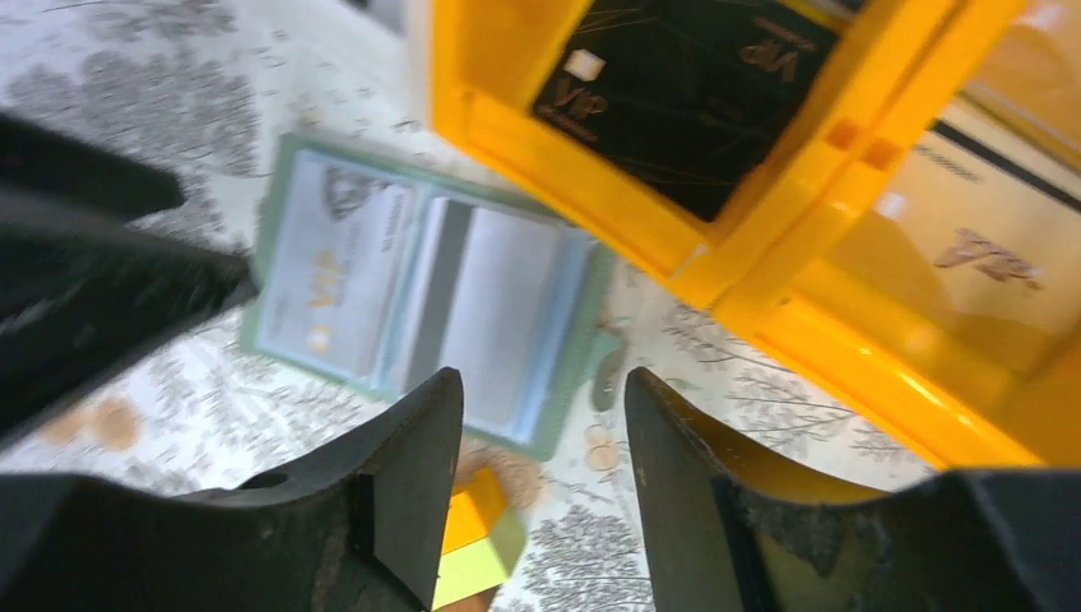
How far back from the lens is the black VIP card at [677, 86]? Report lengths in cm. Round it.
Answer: 21 centimetres
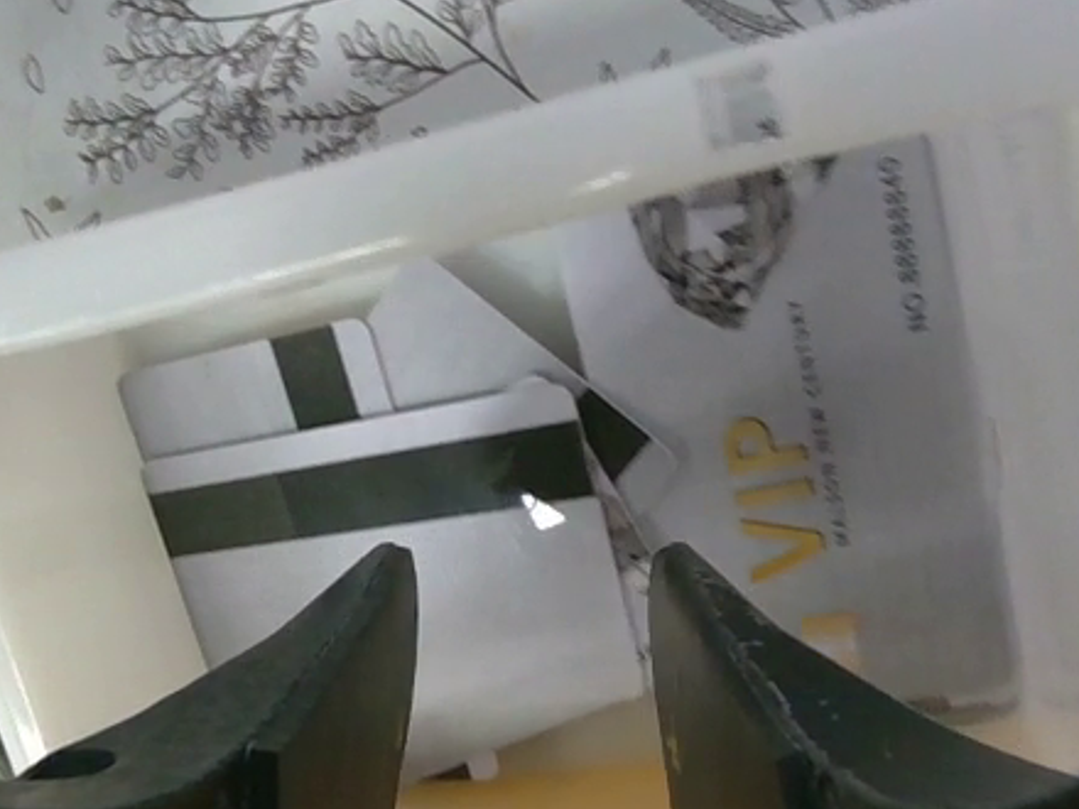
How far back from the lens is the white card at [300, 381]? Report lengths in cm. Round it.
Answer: 18 centimetres
